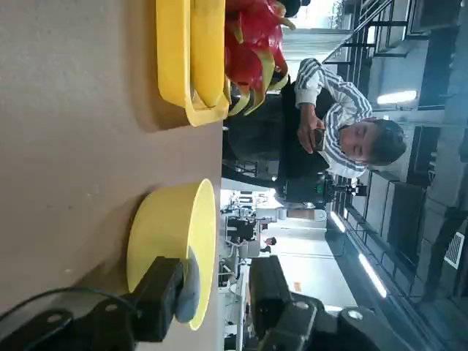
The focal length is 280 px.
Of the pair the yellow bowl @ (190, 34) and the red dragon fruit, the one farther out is the red dragon fruit.
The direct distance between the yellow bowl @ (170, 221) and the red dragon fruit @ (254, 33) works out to 24.9 cm.
